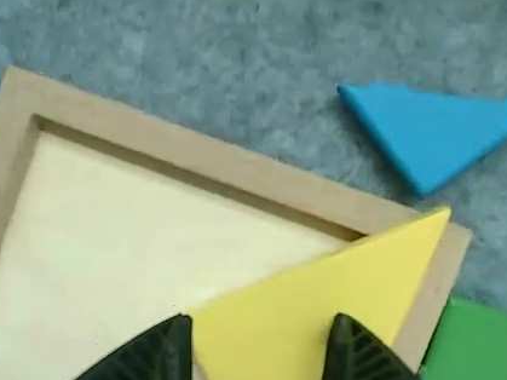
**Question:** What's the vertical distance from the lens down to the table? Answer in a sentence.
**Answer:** The camera is 5.5 in above the table.

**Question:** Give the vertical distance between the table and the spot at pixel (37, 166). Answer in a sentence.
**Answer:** Relative to the table, the height of the spot at pixel (37, 166) is 0.0 in.

